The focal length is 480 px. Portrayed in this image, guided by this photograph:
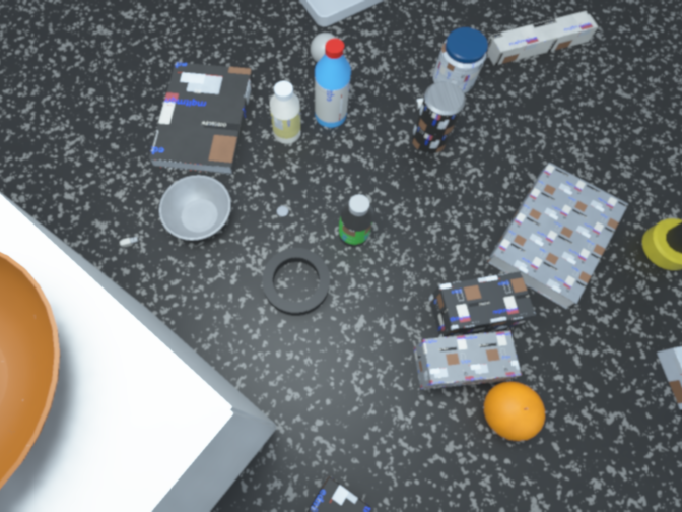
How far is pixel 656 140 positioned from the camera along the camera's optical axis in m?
0.939

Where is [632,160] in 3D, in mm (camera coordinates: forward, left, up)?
(922, -526, 174)

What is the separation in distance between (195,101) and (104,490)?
2.452ft

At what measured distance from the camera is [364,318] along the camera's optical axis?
2.588ft

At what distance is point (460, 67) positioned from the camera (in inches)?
34.76

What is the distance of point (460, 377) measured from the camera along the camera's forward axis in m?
0.693

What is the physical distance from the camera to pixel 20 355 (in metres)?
0.323

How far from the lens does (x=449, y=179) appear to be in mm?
888

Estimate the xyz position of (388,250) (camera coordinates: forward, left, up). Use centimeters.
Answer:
(83.3, -7.9, 0.9)

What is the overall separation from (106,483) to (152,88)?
2.670ft

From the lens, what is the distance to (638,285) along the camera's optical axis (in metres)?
0.835

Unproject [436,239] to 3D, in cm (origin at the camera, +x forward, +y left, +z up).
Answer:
(84.5, -16.3, 2.9)

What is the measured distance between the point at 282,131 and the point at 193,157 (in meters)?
0.167

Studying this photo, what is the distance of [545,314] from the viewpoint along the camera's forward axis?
80.9 cm

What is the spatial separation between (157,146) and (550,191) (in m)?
0.690

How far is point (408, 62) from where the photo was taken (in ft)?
3.211

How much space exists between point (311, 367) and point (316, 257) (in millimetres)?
176

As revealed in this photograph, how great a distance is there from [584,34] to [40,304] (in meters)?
1.064
